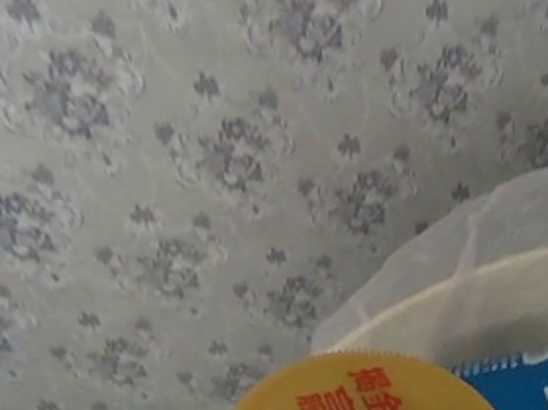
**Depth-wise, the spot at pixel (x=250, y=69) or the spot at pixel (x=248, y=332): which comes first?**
spot at pixel (x=250, y=69)

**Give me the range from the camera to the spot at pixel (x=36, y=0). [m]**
0.324

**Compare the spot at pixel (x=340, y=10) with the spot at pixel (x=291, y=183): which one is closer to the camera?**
spot at pixel (x=340, y=10)

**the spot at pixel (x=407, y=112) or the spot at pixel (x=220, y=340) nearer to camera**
spot at pixel (x=407, y=112)

